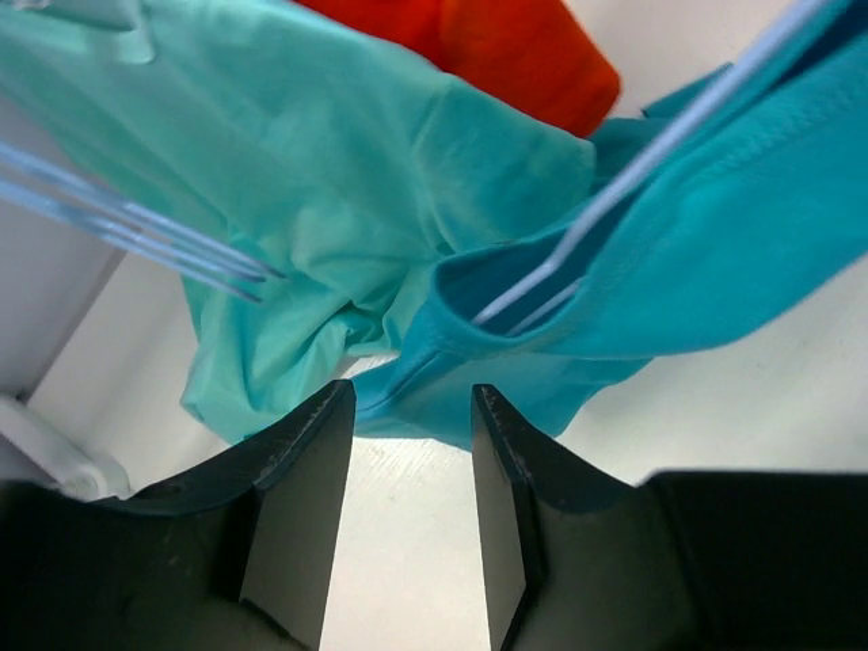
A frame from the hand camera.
Relative to the end effector, the t-shirt at 704,258 falls on the right.
The gripper's remaining advance to be level with the mint garment at 338,176 is 194 mm.
To be level with the t-shirt at 704,258, the gripper must still advance 43 mm.
The off-center distance of the mint garment at 338,176 from the gripper centerline is 50 mm to the left.
